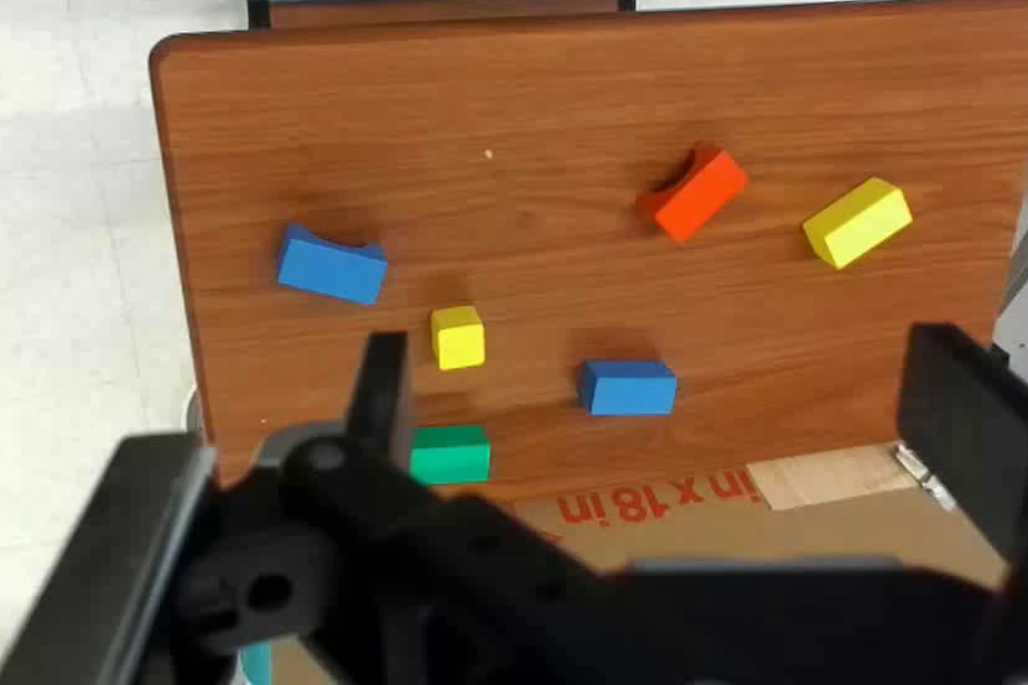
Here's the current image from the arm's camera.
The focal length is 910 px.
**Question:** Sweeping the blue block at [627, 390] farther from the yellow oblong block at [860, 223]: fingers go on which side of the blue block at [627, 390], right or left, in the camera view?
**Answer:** Right.

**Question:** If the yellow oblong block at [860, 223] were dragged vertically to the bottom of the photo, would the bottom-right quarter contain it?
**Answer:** Yes.

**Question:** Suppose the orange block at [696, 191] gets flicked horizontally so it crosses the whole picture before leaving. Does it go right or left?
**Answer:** Left.

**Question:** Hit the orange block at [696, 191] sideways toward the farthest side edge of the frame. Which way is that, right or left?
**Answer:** Left.

